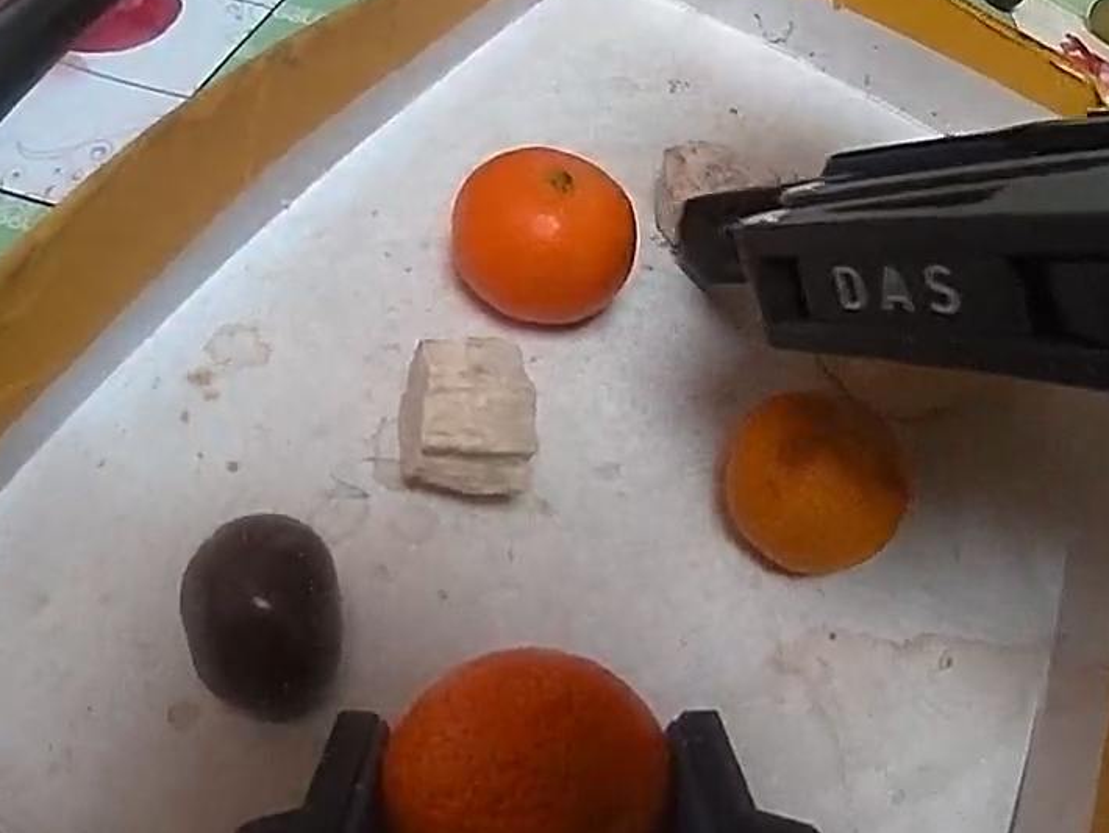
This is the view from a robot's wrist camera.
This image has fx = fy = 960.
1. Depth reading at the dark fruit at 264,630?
Around 122 millimeters.
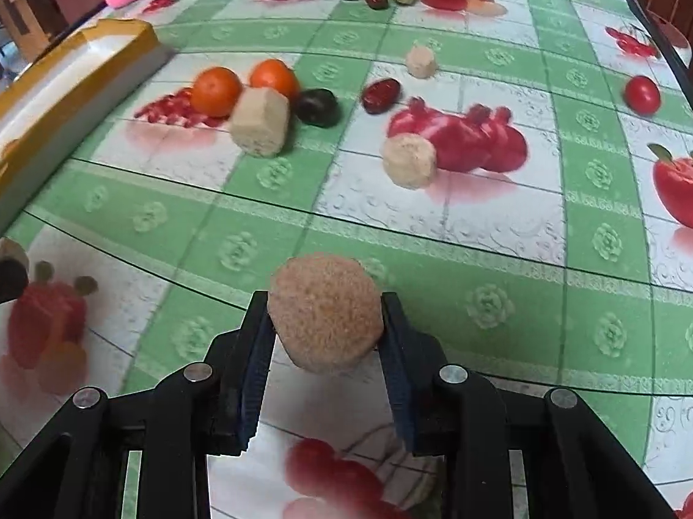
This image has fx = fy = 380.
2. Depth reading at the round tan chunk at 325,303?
Around 102 millimeters.
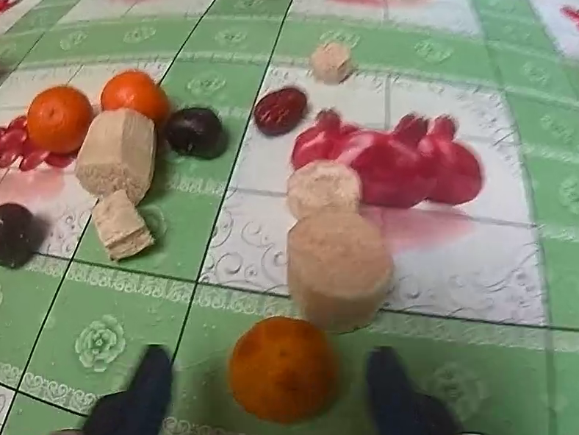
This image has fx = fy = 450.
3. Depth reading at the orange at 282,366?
Around 119 millimeters.
